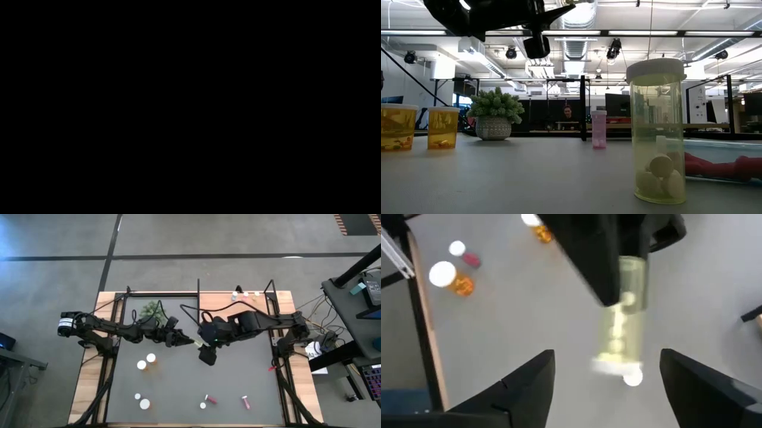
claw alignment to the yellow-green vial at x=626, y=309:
0.8 centimeters to the right; 1.8 centimeters up
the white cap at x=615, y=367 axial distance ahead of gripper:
0.8 centimeters
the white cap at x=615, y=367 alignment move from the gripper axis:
0.2 centimeters to the right; 0.8 centimeters down
